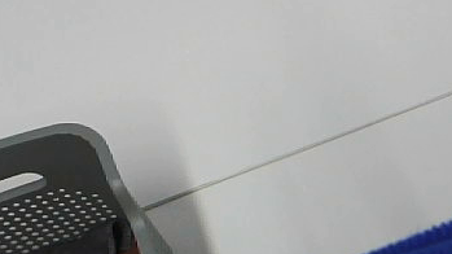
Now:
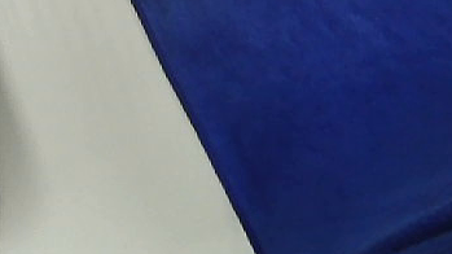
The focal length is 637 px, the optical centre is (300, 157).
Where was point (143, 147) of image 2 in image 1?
out of view
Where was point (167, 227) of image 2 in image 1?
out of view
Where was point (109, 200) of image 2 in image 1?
out of view
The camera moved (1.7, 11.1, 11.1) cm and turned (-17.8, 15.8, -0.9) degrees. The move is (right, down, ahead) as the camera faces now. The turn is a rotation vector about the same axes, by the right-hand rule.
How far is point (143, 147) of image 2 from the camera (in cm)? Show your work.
In image 1: out of view, so can't triangulate
Estimated depth ≈ 45.4 cm
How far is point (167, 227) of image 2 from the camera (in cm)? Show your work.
In image 1: out of view, so can't triangulate
Estimated depth ≈ 44.3 cm
